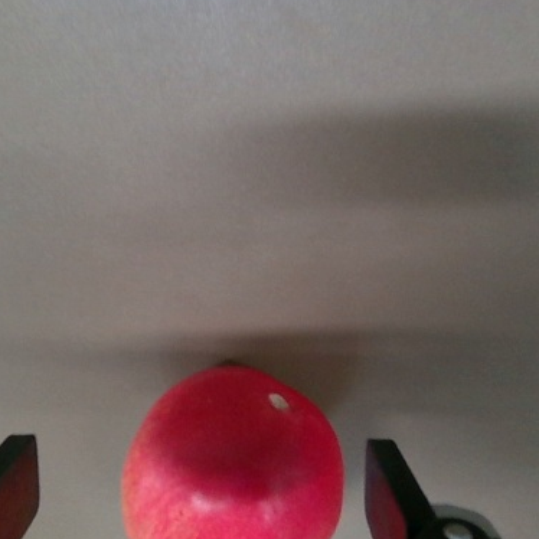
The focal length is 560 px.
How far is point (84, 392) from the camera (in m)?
0.244
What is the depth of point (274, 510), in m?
0.170
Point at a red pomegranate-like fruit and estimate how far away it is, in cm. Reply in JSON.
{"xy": [232, 492], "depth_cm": 16.9}
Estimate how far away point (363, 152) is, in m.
0.191
